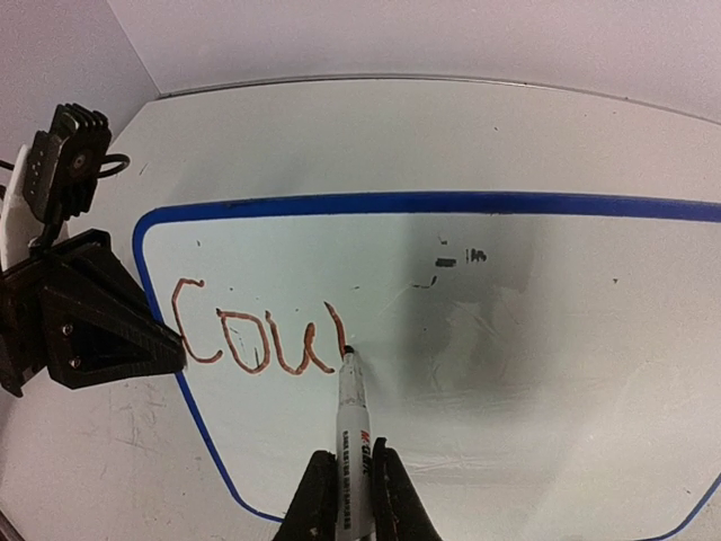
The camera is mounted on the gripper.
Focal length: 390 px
Between the marker at 352,411 and the spot at 311,127, what's the distance? A rough figure will do.
Answer: 17 inches
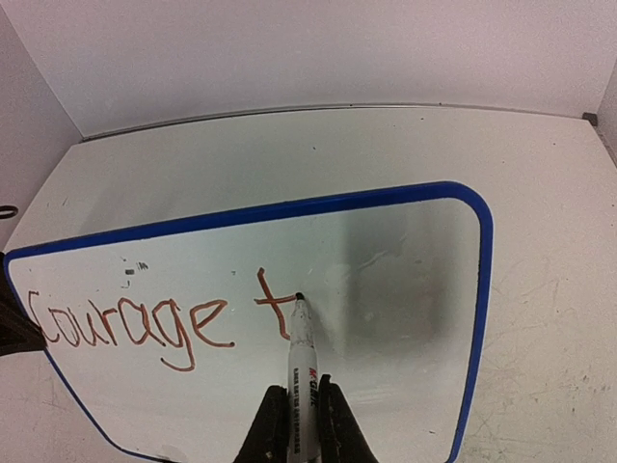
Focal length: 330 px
Between the spot at 338,122 and the marker at 304,338, what's the distance? A rough figure will do.
Answer: 17 inches
